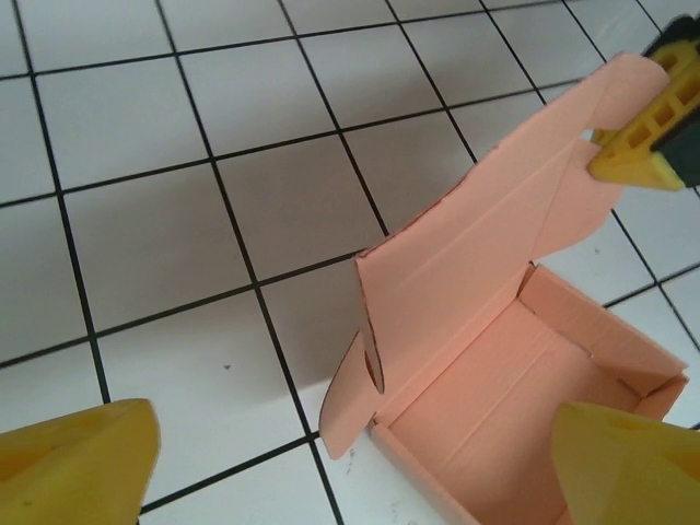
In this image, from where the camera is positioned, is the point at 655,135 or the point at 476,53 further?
the point at 476,53

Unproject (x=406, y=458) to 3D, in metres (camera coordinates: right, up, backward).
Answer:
(0.032, -0.106, -0.235)

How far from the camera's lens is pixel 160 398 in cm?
24.8

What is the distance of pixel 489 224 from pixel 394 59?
0.832 feet

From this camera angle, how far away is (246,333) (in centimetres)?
27.1

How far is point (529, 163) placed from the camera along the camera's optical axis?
175 millimetres

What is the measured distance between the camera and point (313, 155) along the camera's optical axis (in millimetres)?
326

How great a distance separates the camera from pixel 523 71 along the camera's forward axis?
15.92 inches

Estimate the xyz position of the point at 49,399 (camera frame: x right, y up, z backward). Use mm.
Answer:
(-165, -75, -237)

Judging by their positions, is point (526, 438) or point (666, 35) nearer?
point (666, 35)

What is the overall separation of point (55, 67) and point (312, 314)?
0.260 meters

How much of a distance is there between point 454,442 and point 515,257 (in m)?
0.120

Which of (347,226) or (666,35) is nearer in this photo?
(666,35)

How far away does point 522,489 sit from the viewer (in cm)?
26.5

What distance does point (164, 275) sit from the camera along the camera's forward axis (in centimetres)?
27.4

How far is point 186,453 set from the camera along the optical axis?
241 mm

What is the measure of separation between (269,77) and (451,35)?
0.182m

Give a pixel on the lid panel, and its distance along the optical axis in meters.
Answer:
(470, 264), 0.198 meters
